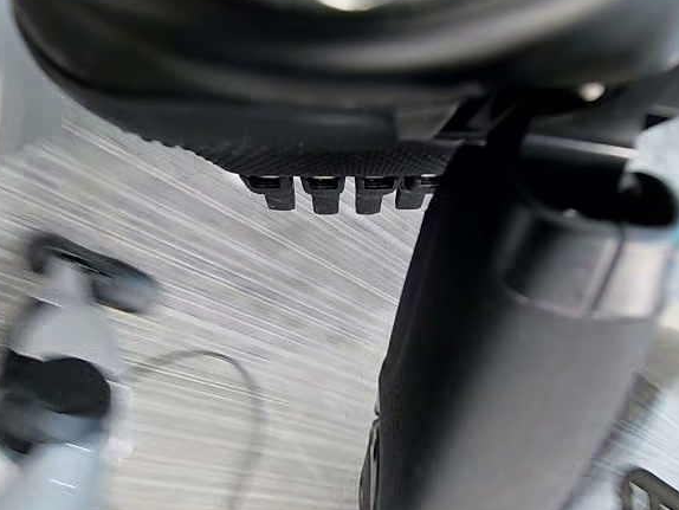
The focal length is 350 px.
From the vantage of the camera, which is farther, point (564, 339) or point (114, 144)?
point (114, 144)

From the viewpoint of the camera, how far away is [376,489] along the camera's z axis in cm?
7.4

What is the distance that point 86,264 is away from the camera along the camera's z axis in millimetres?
543

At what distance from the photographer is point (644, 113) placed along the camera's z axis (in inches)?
1.61

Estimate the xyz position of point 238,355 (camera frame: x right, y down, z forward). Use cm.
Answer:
(-20.8, 20.6, 71.9)

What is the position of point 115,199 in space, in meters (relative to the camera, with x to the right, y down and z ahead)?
(-0.346, -0.085, 0.551)

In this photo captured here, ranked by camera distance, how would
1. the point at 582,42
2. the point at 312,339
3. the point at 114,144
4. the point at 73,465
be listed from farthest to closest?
the point at 312,339
the point at 114,144
the point at 73,465
the point at 582,42

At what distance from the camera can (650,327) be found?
0.132ft

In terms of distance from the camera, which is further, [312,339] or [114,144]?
[312,339]

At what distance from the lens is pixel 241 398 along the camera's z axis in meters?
0.752

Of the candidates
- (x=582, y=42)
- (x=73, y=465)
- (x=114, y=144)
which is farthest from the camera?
(x=114, y=144)

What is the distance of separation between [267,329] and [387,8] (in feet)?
2.407

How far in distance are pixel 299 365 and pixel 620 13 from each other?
2.673 ft

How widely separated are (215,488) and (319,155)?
37.45 inches

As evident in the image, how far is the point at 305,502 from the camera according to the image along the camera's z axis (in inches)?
36.60

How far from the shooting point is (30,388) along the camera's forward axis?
1.006 feet

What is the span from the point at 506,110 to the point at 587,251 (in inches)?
0.78

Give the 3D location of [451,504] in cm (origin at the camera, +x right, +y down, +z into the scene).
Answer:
(1.7, 3.8, 5.3)

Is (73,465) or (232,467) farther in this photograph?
(232,467)

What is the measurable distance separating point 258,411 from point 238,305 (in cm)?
26.7

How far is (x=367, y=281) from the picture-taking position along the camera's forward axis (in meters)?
0.806

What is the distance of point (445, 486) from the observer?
0.052m

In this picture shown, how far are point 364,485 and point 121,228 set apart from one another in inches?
23.68
